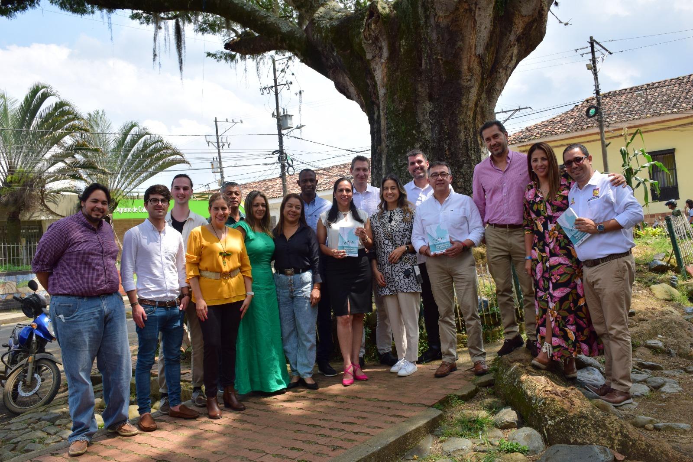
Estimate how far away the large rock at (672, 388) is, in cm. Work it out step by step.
Edge pixels: (660, 388), (682, 389)
True span ≈ 19.4 cm
Apparent span = √((682 − 660)² + (389 − 388)²) = 22 px
Focal length ≈ 540 px
Depth = focal length × true span ÷ apparent span = 540 × 19.4 ÷ 22 = 476.2 cm
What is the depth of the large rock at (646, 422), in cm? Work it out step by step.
Edge pixels: (634, 418), (658, 423)
True span ≈ 18.0 cm
Apparent span = √((658 − 634)² + (423 − 418)²) = 25 px
Depth = focal length × true span ÷ apparent span = 540 × 18.0 ÷ 25 = 388.8 cm
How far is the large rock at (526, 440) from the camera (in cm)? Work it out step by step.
Edge pixels: (514, 430), (543, 450)
True span ≈ 25.1 cm
Apparent span = √((543 − 514)² + (450 − 430)²) = 35 px
Depth = focal length × true span ÷ apparent span = 540 × 25.1 ÷ 35 = 387.3 cm
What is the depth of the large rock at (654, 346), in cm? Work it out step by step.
Edge pixels: (644, 343), (666, 349)
True span ≈ 24.8 cm
Apparent span = √((666 − 644)² + (349 − 343)²) = 23 px
Depth = focal length × true span ÷ apparent span = 540 × 24.8 ÷ 23 = 582.3 cm
